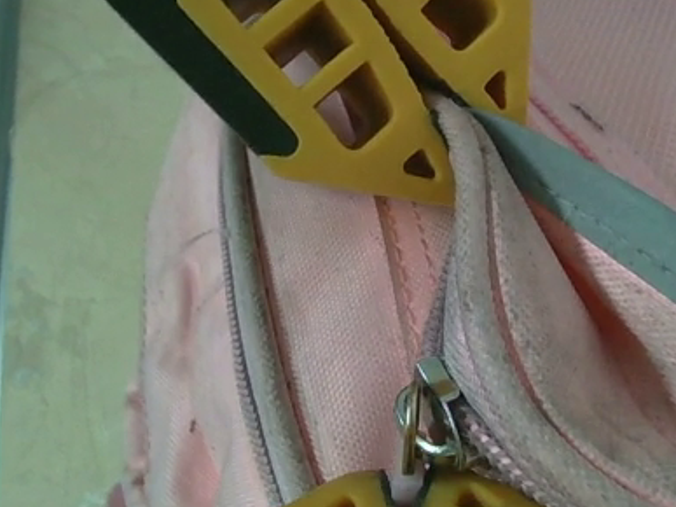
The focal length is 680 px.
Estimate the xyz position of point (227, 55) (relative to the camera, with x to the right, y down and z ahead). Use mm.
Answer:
(-14, -25, 87)

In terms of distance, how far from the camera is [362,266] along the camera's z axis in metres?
0.10

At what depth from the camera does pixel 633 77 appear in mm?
161

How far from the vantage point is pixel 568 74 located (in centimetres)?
16.8

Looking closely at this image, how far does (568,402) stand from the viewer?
3.29 inches

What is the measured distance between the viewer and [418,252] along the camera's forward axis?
10.4 cm

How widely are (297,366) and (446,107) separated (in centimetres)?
4.4

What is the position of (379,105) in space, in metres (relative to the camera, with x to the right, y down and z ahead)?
(0.006, -0.021, 0.098)

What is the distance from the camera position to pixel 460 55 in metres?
0.10

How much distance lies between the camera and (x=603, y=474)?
0.255ft

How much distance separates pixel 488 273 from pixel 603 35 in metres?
0.11

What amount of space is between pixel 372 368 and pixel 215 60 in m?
0.05

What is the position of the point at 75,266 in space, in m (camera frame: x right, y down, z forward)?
(-0.128, 0.006, 0.349)

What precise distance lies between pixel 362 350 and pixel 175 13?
51 mm

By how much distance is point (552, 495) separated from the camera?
3.06 inches

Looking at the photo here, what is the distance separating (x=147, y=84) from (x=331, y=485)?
13.30 inches

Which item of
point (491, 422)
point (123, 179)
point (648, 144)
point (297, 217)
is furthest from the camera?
point (123, 179)

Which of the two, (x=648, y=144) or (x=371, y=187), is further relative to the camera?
(x=648, y=144)

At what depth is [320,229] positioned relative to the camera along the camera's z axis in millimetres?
109

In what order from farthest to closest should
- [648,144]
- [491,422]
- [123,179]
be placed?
[123,179] → [648,144] → [491,422]

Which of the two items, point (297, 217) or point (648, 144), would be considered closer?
point (297, 217)

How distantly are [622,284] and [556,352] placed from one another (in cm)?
1.6

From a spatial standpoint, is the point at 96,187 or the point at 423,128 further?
the point at 96,187
